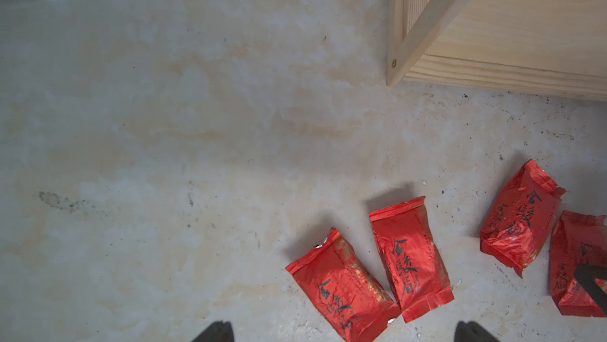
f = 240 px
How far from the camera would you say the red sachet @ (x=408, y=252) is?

21.6 cm.

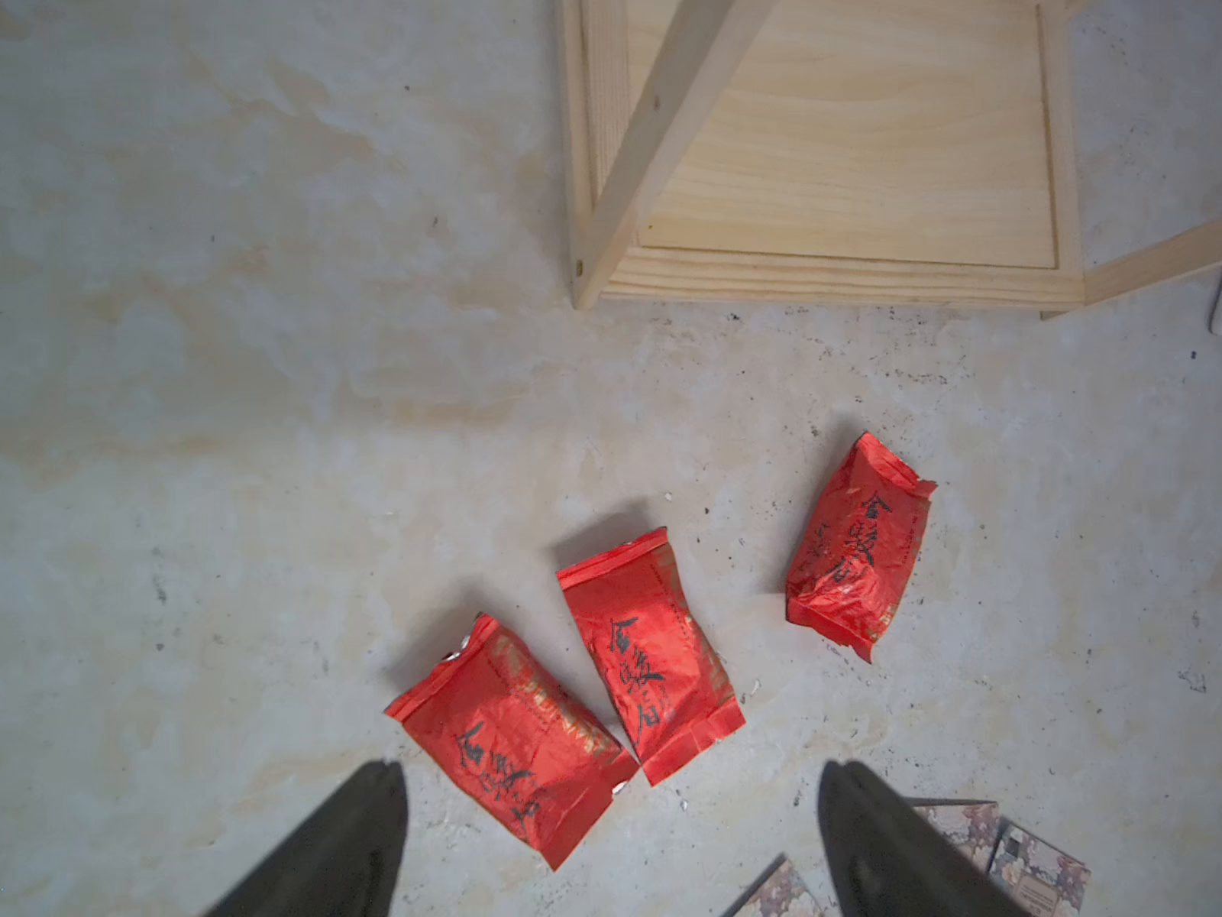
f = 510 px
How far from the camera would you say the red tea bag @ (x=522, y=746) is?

20.9 cm.

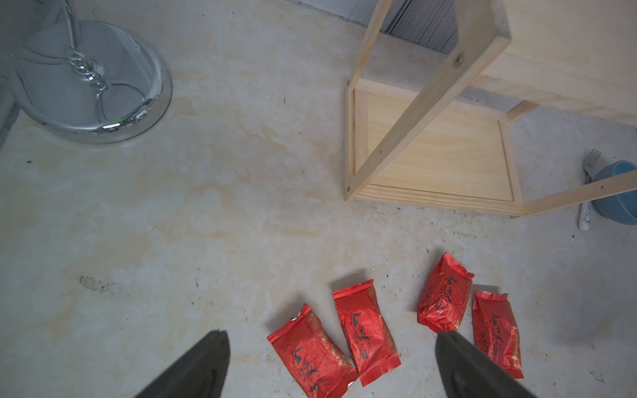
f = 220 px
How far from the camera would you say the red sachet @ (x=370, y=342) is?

25.8 cm.

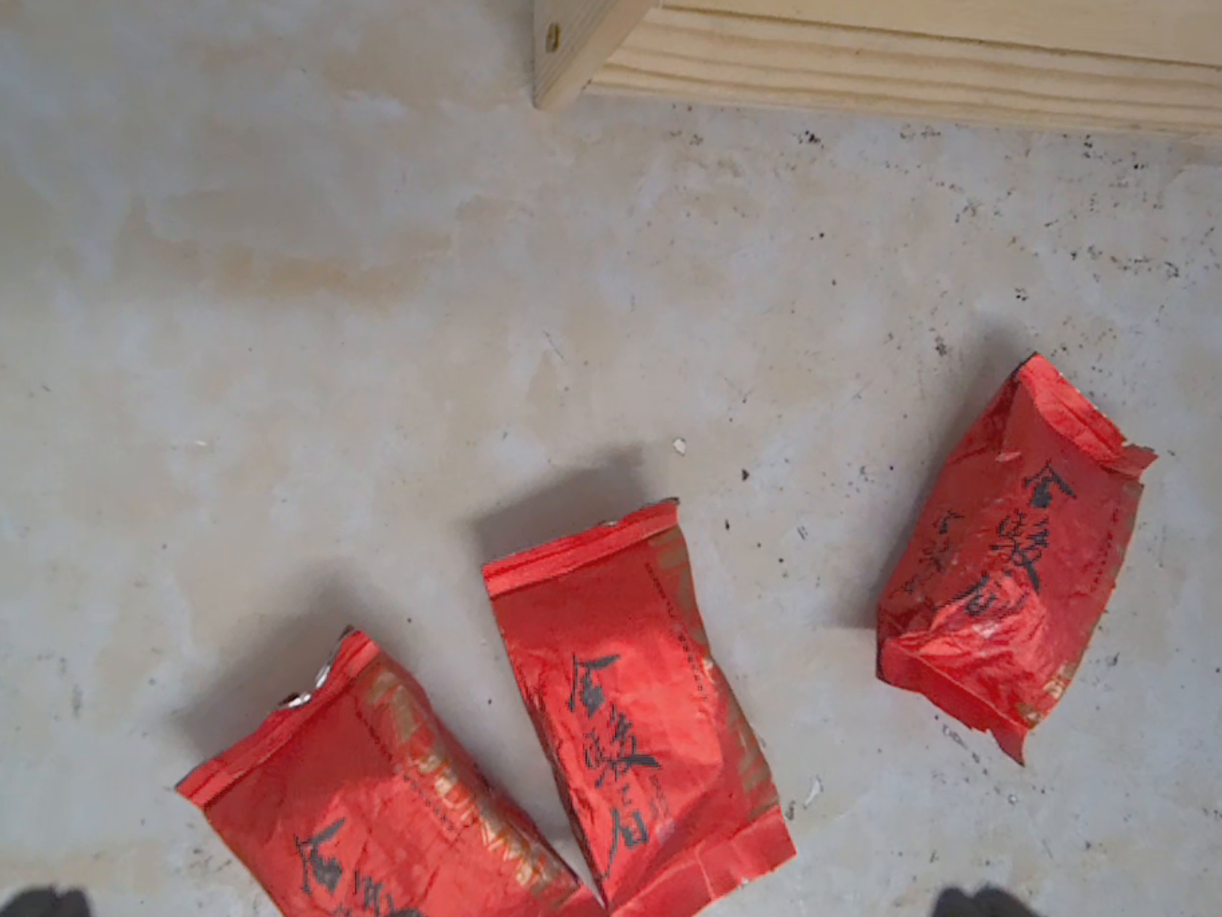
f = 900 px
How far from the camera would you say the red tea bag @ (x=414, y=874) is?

20.9 cm.

